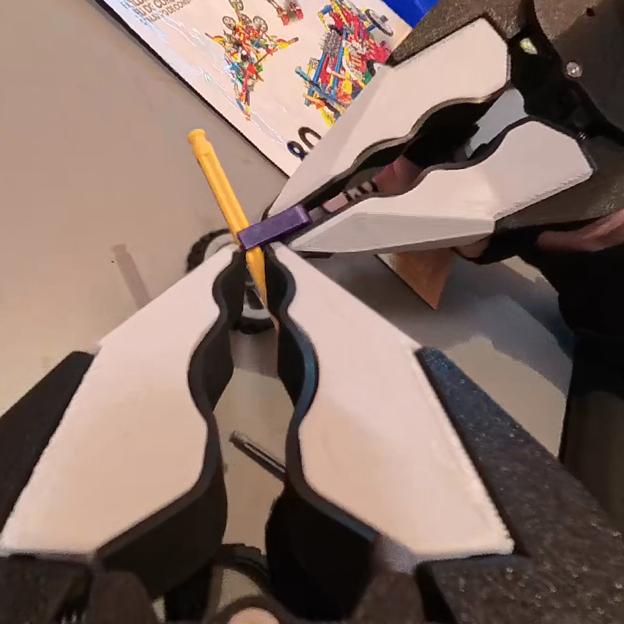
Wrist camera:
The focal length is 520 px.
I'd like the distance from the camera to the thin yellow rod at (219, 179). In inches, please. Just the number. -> 6.2
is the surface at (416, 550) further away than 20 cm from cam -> No
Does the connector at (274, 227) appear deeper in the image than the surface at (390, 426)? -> Yes
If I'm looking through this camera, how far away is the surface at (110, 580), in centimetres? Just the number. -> 5.8
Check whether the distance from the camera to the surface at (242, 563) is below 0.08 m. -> No
